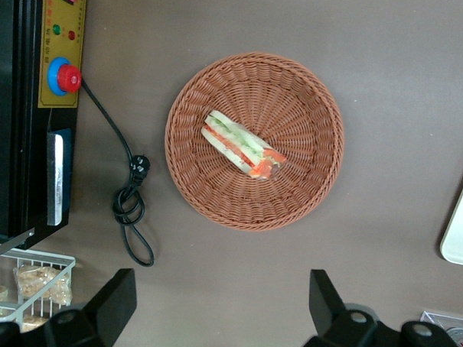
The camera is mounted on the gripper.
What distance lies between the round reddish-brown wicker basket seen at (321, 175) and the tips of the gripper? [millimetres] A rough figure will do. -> 379 millimetres.
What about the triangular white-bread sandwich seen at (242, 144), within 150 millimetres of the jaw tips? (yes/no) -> No.
